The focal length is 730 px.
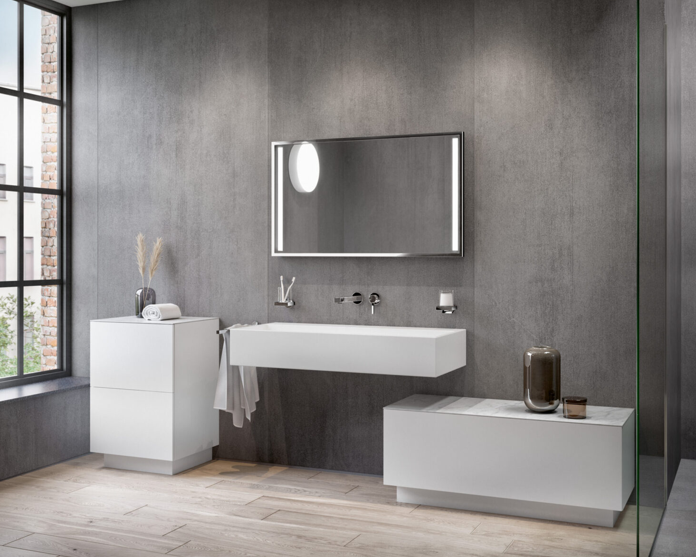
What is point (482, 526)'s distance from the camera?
340 centimetres

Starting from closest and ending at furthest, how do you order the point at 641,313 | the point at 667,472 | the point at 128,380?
the point at 641,313
the point at 667,472
the point at 128,380

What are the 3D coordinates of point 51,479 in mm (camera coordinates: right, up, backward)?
(-1689, -1144, -4142)

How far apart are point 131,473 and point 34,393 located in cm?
75

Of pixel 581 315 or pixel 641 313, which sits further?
pixel 581 315

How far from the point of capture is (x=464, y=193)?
405 cm

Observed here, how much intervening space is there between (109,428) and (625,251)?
3.08 meters

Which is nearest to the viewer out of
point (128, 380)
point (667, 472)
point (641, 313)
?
point (641, 313)

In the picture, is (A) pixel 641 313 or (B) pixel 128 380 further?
(B) pixel 128 380

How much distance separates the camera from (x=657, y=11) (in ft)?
9.83

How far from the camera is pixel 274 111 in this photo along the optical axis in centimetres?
446

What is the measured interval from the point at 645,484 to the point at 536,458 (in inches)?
34.3

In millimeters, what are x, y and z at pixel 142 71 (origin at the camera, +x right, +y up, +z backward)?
(-1351, 1362, -4784)

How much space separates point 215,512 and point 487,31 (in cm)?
291

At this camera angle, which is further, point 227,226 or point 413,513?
point 227,226

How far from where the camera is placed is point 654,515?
9.53ft

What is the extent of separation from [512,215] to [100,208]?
2744mm

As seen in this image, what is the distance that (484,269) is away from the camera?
4030 millimetres

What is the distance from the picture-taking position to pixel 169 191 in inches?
186

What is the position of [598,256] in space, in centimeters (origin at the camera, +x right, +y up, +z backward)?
(131, 12, -381)

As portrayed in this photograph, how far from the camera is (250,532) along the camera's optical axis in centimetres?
331

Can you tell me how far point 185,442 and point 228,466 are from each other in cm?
34

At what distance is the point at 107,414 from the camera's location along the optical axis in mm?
4339
